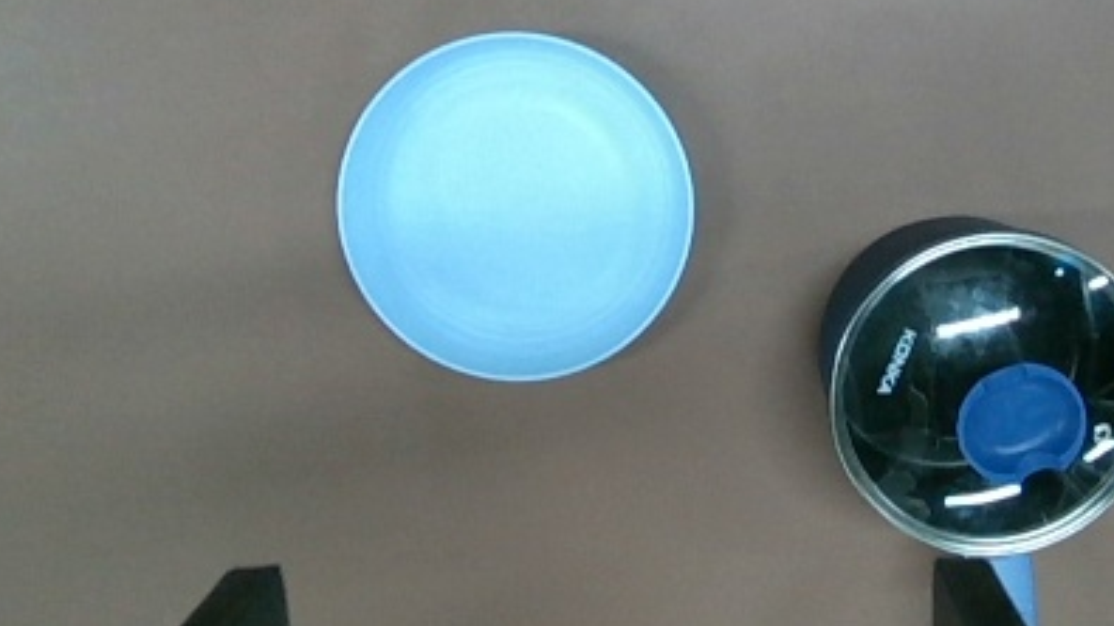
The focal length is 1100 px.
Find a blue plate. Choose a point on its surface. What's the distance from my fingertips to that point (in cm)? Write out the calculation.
Where the fingertips would meet: pixel (612, 582), depth ≈ 16.4 cm
Blue plate: pixel (517, 195), depth ≈ 63.1 cm
Ahead = object depth − fingertip depth = 63.1 − 16.4 = 46.7 cm
Right of the fingertips ≈ -8.5 cm
Down from the fingertips ≈ -5.3 cm
Distance = √(ahead² + right² + down²) = √(46.7² + (-8.5)² + (-5.3)²) = 47.8 cm
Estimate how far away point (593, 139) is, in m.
0.628
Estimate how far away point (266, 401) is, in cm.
64.3
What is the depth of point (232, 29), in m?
0.622
